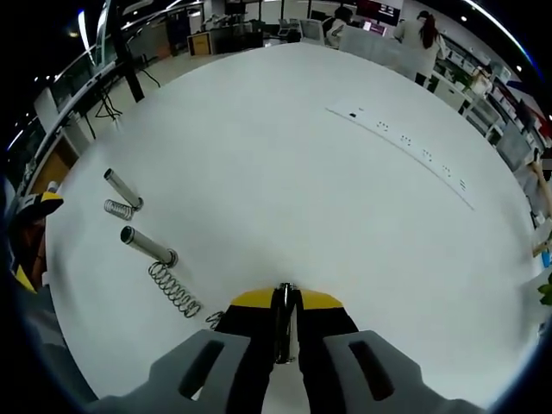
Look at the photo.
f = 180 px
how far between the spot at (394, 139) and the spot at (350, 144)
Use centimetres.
9 centimetres
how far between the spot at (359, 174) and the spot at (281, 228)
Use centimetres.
10 centimetres
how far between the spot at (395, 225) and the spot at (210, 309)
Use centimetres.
18 centimetres
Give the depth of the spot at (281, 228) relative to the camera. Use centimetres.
15 centimetres
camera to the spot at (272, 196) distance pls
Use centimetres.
17 centimetres
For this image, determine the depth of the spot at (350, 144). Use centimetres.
21 centimetres
